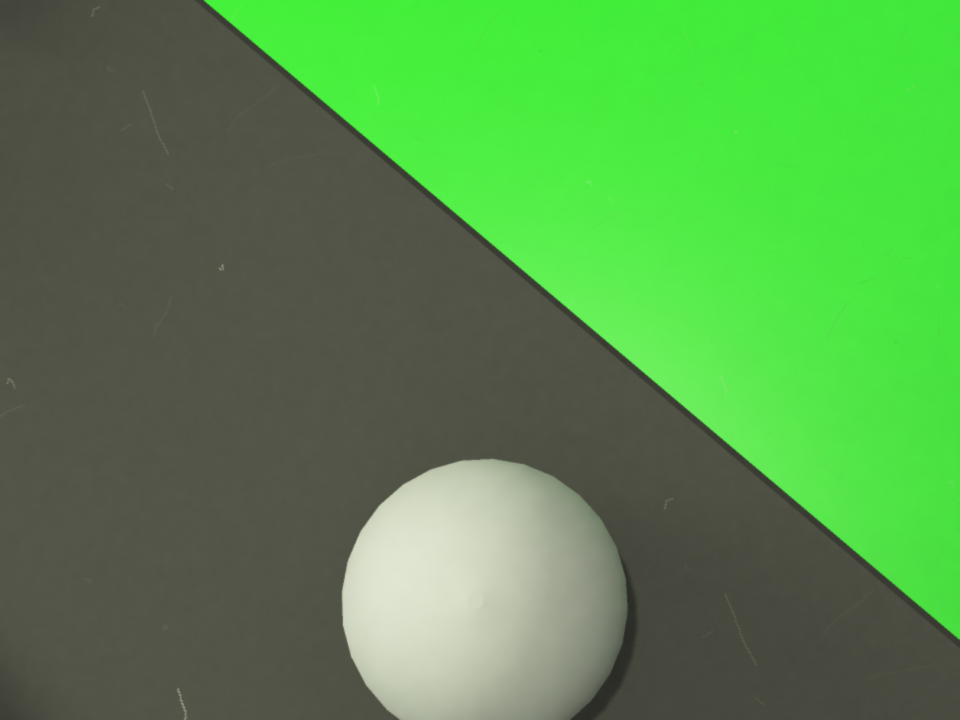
| additional distance the point at 81,411 beyond the point at 426,690 | 7.6 cm |
| farther from camera (the point at 757,713 vs the ball @ 484,597) | the point at 757,713 |
| the point at 330,396 distance from the ball @ 484,597 | 9.8 cm |
| lens-to-point at 147,102 distance | 47.0 cm |
| the point at 757,713 distance from the point at 426,690 | 9.9 cm |
| 3D dist the point at 81,411 to the point at 606,598 | 15.8 cm |
| distance from camera to the point at 414,573 | 38.0 cm |
